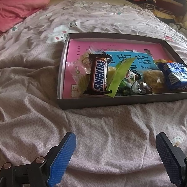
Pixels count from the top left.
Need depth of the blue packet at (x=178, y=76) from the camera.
19.7 centimeters

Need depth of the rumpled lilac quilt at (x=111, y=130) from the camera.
18.5 centimeters

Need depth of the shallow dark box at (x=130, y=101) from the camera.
19.8 centimeters

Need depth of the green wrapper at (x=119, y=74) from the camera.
19.2 centimeters

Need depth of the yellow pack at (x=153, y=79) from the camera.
21.9 centimeters

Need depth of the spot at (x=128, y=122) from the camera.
18.8 centimeters

